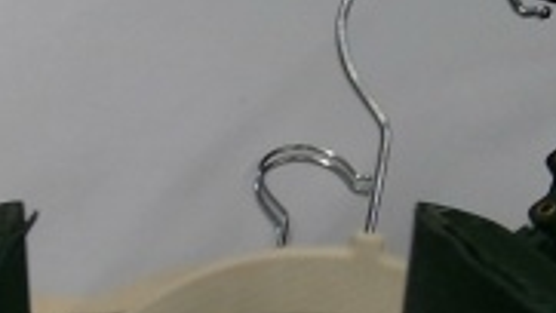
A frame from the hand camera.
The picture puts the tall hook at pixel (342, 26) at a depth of 41.5 centimetres.
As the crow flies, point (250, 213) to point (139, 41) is 14.4 centimetres.
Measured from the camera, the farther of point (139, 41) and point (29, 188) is point (139, 41).
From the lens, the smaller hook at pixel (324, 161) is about 33.3 centimetres away.
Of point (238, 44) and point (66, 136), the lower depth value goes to point (66, 136).
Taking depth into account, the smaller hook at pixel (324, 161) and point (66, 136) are 12.7 centimetres apart.
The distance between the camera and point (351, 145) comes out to 34.8 centimetres.
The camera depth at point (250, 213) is 30.4 centimetres.
